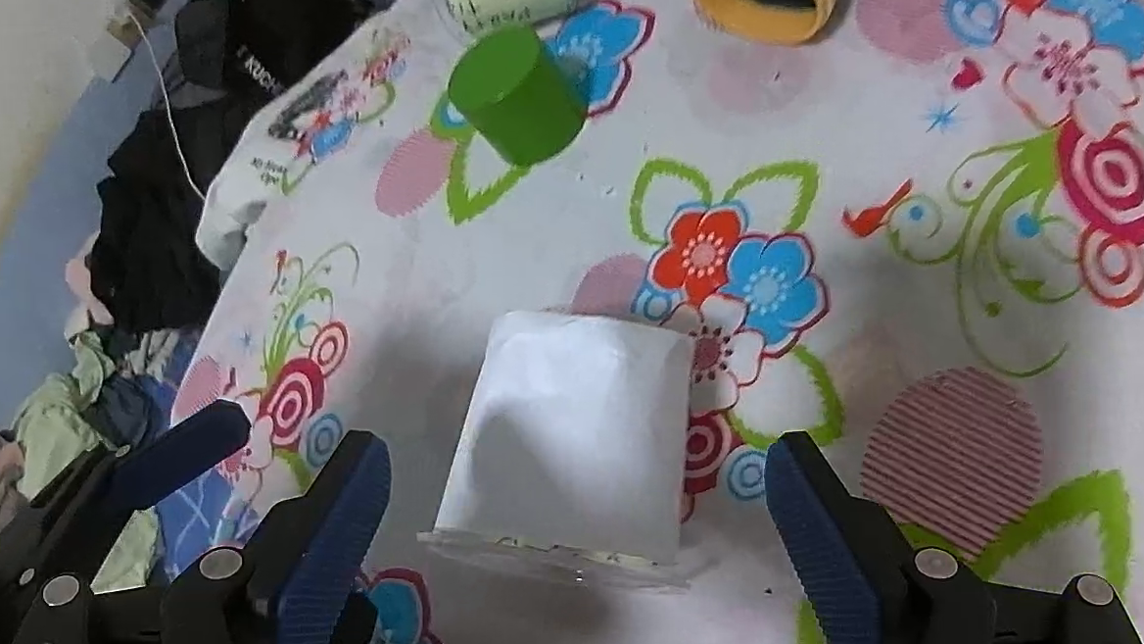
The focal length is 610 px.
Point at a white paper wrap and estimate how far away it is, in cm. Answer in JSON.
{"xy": [572, 446], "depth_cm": 14.6}
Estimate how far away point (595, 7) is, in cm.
32.0
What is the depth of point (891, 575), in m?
0.07
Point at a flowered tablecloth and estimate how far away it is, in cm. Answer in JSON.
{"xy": [1023, 358], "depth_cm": 15.2}
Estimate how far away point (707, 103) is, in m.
0.25
